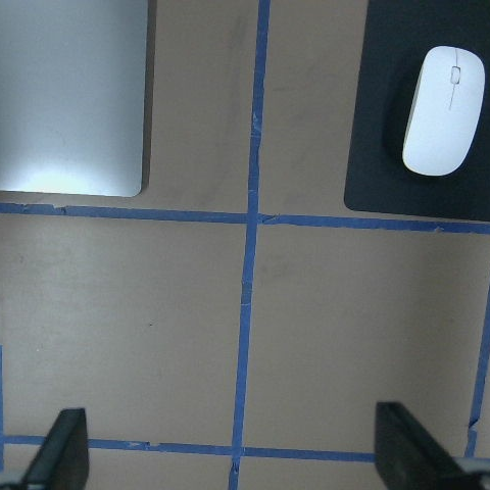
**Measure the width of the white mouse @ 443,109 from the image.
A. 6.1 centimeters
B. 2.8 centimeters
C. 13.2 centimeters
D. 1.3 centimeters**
A.

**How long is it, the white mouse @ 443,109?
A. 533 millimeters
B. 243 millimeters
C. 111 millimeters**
C.

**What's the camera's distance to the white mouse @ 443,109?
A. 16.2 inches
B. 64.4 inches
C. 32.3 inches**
A.

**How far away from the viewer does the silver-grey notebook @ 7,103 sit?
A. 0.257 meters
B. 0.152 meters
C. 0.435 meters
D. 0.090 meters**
C.

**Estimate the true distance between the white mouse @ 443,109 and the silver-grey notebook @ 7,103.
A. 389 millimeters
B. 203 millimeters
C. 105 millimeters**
A.

